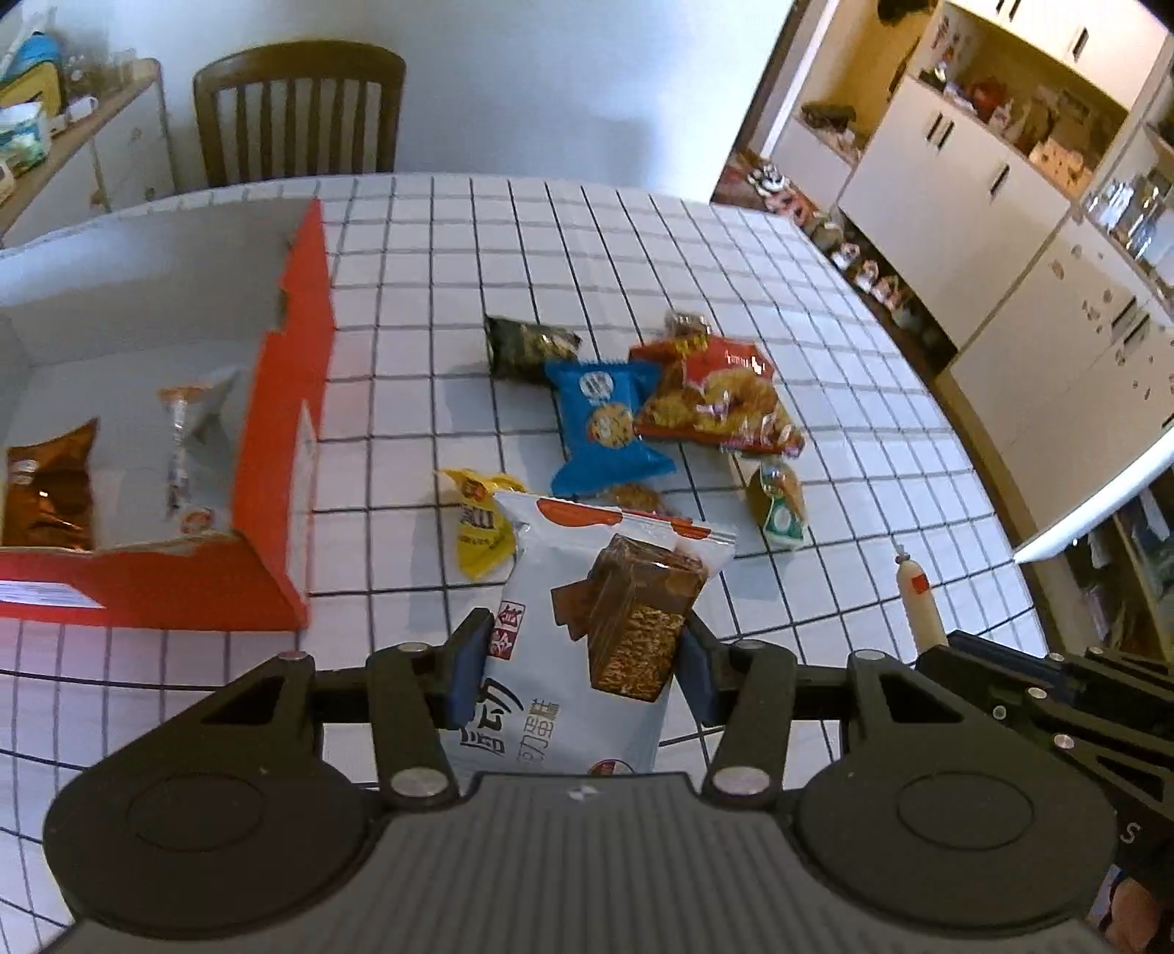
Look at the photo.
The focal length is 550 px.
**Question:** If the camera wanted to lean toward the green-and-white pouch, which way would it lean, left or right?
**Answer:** right

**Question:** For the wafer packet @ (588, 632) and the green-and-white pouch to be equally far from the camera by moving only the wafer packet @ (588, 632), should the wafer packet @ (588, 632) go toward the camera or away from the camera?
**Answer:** away from the camera

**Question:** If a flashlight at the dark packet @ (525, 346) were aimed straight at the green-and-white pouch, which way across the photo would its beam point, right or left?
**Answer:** right

